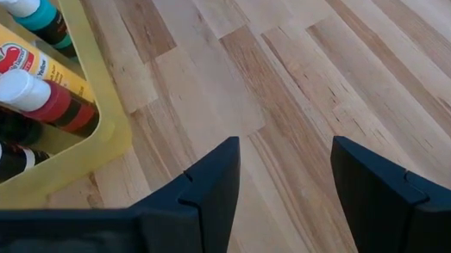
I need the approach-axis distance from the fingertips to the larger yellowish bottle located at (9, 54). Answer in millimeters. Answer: Around 109 millimeters to go.
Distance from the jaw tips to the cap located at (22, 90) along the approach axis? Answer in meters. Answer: 0.093 meters in the pointing direction.
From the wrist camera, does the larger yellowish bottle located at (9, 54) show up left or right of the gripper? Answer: My answer: left.
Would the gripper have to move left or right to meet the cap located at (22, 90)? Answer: Left, I think.
